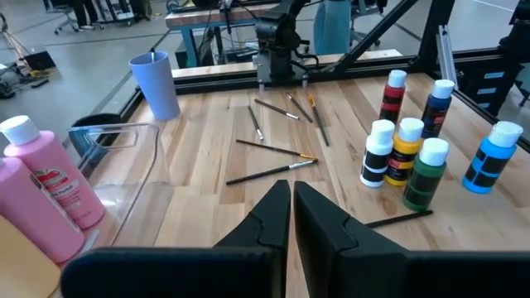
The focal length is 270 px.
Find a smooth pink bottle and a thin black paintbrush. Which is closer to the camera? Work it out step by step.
Smooth pink bottle: at (36, 146), depth ≈ 29.3 cm
Thin black paintbrush: at (295, 165), depth ≈ 43.6 cm
Depths: 29.3 < 43.6
Closer to the camera: smooth pink bottle
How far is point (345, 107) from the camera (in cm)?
57.3
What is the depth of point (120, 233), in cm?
36.3
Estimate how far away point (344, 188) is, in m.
0.39
